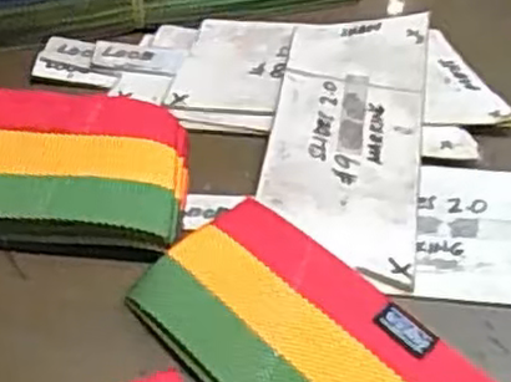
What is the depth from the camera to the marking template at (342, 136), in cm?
42.4
